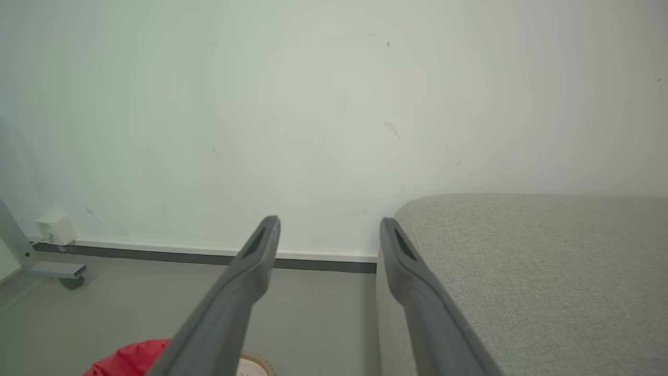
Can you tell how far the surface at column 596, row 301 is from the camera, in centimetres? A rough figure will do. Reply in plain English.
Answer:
Looking through the camera, the surface at column 596, row 301 is about 23 centimetres away.
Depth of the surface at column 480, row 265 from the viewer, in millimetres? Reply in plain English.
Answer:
The z-distance from the camera to the surface at column 480, row 265 is 300 millimetres.
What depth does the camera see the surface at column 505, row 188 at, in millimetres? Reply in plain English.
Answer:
The surface at column 505, row 188 sits 604 millimetres from the camera.
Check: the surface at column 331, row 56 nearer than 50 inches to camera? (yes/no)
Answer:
yes
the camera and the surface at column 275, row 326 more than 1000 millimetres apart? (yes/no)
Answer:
no
